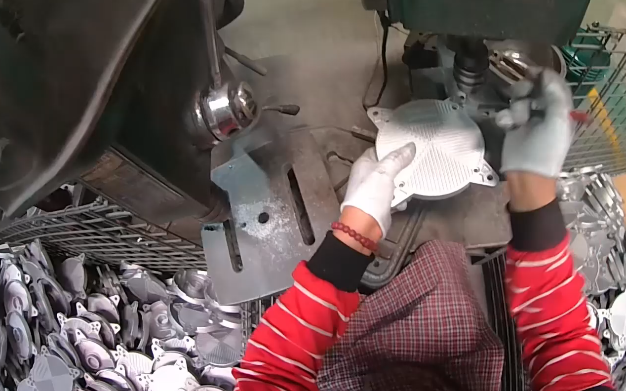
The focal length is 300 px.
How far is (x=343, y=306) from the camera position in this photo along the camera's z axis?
31.7 cm

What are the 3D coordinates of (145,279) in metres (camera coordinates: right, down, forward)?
(-0.518, 0.256, 0.803)

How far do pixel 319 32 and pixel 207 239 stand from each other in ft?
3.430

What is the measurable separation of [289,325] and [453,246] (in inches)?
17.28

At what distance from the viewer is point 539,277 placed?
0.253 m

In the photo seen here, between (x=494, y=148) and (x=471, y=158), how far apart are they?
0.045m

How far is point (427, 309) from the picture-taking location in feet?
1.642

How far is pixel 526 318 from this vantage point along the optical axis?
27.9cm

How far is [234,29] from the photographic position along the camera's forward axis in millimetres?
1200

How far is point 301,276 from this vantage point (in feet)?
1.095

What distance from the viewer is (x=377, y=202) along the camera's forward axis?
0.326 m

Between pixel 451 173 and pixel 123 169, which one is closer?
pixel 123 169

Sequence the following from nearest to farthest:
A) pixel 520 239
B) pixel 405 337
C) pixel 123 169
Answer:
pixel 123 169, pixel 520 239, pixel 405 337

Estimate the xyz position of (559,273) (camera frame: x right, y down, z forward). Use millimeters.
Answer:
(264, 91, 243)

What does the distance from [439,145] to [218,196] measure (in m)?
0.298

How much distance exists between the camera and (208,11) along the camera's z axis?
22.4 centimetres

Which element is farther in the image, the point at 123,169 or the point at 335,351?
the point at 335,351

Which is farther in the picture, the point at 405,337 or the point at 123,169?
the point at 405,337

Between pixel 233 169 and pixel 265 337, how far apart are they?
1.080 ft

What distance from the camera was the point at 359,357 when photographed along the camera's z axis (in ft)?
1.665

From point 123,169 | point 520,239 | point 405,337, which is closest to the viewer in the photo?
point 123,169

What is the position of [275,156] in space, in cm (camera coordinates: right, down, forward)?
(-6.8, -6.9, 53.7)

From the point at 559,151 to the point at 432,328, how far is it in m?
0.393
